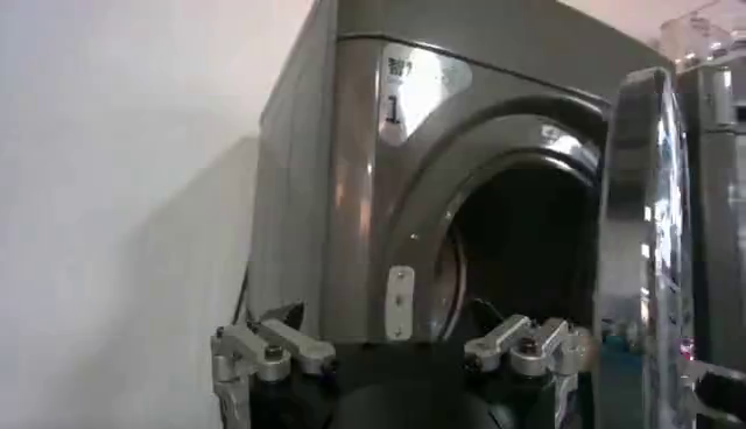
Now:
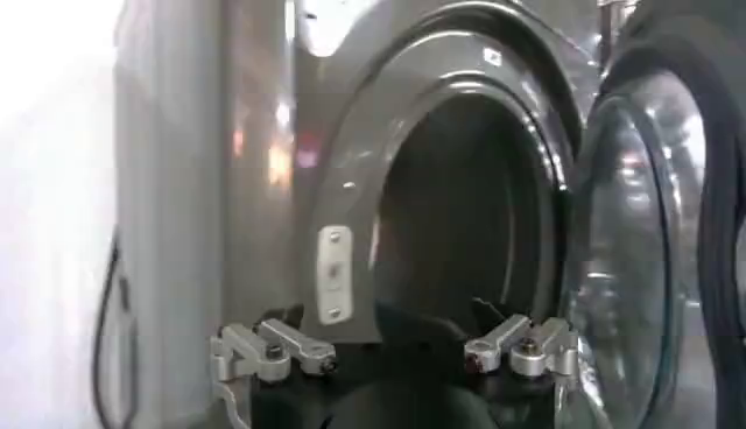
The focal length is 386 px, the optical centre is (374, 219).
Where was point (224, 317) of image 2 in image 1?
[318, 326]
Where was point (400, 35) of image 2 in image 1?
[459, 125]
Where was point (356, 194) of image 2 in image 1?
[419, 242]
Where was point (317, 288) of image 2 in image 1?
[385, 313]
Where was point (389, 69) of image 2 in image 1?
[454, 148]
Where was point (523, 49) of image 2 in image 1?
[583, 123]
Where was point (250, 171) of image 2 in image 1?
[342, 225]
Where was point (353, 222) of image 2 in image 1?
[416, 263]
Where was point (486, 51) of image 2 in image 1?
[545, 129]
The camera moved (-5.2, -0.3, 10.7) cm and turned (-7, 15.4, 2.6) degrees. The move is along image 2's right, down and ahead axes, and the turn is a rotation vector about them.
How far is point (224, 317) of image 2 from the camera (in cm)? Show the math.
In image 1: (318, 326)
Lens distortion: small
Corrected for the turn = (318, 326) rotated by (7, -15.4, -2.6) degrees = (212, 288)
Disparity in y = 288 - 317 = -29 px
Pixels from centre = 288 - 219 = 69 px
Depth = (focal length * move down - pixels from centre * move ahead) / disparity = (386 * (-0.3) - 69 * 10.7) / (-29) = (-115.8 - 738.3) / (-29) = -854.1 / (-29) = 29.5 cm
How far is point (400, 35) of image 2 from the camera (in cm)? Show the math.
In image 1: (459, 125)
Lens distortion: small
Corrected for the turn = (459, 125) rotated by (7, -15.4, -2.6) degrees = (350, 74)
Disparity in x = 350 - 400 = -50 px
Pixels from centre = 350 - 374 = -24 px
Depth = (focal length * move right - pixels from centre * move ahead) / disparity = (386 * (-5.2) - (-24) * 10.7) / (-50) = (-2007.2 - (-256.8)) / (-50) = -1750.4 / (-50) = 35.0 cm
